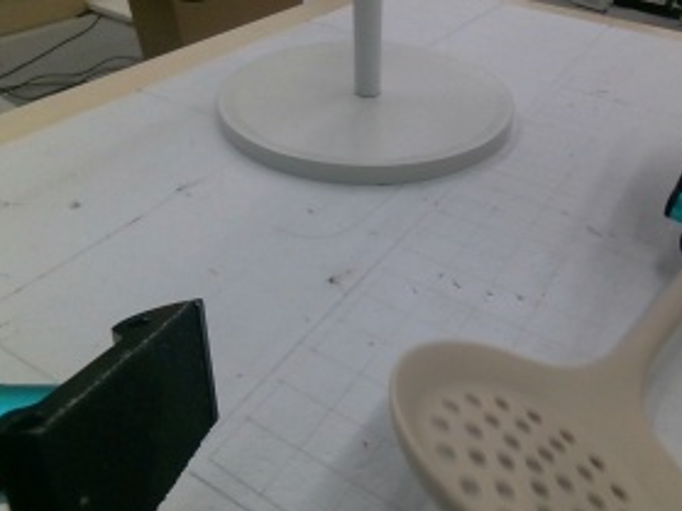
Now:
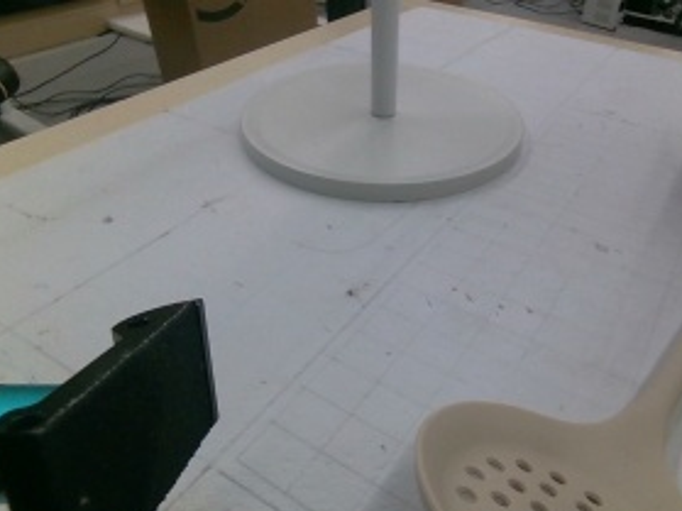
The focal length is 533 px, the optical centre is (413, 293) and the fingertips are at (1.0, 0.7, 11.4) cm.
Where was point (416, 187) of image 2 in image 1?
[401, 169]
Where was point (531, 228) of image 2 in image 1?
[521, 211]
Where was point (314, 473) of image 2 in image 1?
[291, 472]
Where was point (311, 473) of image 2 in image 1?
[289, 472]
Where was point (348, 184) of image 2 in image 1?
[330, 166]
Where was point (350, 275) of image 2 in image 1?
[332, 261]
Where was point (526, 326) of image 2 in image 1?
[516, 314]
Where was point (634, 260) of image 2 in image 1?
[628, 244]
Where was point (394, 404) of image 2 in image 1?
[377, 398]
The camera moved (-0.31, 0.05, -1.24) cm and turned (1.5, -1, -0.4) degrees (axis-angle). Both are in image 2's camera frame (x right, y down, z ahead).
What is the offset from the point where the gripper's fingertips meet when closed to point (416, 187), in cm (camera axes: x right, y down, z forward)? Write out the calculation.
In image 1: (401, 169)
Lens distortion: small
Corrected for the turn = (401, 169) rotated by (-1.5, 1, 0.4) degrees = (411, 184)
Shift in x = 411 - 416 = -5 px, too small to triangulate
Depth by eye: about 32.6 cm
Right of the camera = (x - centre x) * depth / focal length = (416 - 413) * 32.6 / 533 = 0.2 cm
Down from the camera = (y - centre y) * depth / focal length = (187 - 293) * 32.6 / 533 = -6.5 cm
Offset = (right, down, depth) - fingertips = (0.2, -6.5, 32.6) - (1.0, 0.7, 11.4) = (-0.8, -7.2, 21.2) cm
Is that point where the fingertips would close? no
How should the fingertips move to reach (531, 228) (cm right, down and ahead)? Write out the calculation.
In image 1: (521, 211)
Lens distortion: small
Corrected for the turn = (521, 211) rotated by (-1.5, 1, 0.4) degrees = (531, 226)
Shift in y = 226 - 228 = -2 px, too small to triangulate
Depth by eye: about 31.4 cm
Right of the camera = (x - centre x) * depth / focal length = (531 - 413) * 31.4 / 533 = 7.0 cm
Down from the camera = (y - centre y) * depth / focal length = (228 - 293) * 31.4 / 533 = -3.8 cm
Offset = (right, down, depth) - fingertips = (7.0, -3.8, 31.4) - (1.0, 0.7, 11.4) = (6.0, -4.5, 20.0) cm
Is that point where the fingertips would close? no
